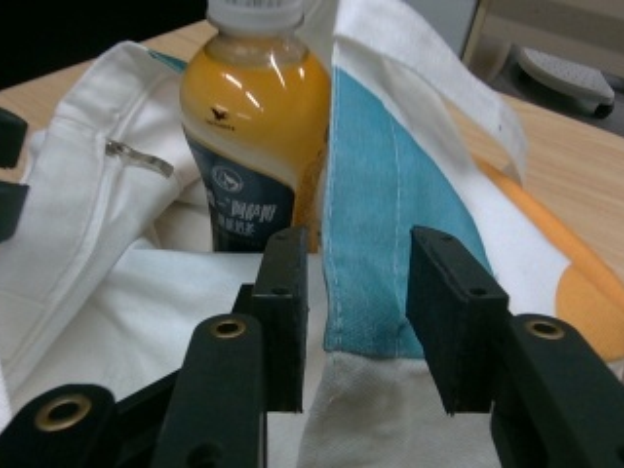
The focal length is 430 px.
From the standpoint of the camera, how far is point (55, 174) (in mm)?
199

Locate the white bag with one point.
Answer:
(398, 195)

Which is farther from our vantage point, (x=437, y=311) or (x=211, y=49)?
(x=211, y=49)

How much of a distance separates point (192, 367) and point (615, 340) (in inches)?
6.13

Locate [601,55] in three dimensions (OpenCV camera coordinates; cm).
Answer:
(81.6, -50.3, 116.3)

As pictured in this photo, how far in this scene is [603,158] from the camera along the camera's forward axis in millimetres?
364

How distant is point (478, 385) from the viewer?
7.5 centimetres

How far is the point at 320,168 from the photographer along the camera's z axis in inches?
6.66

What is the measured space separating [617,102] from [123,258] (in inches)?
83.59

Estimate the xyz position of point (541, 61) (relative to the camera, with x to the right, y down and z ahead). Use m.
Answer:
(0.930, -0.700, 1.684)

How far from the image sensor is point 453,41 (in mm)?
1351

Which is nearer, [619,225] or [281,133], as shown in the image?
[281,133]

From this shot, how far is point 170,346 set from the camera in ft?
0.594

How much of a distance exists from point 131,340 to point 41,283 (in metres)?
0.045

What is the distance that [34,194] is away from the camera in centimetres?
18.8

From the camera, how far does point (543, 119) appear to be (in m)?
0.405

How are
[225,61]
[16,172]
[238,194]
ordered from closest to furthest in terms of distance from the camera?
1. [225,61]
2. [238,194]
3. [16,172]

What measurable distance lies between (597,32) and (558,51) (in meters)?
0.103
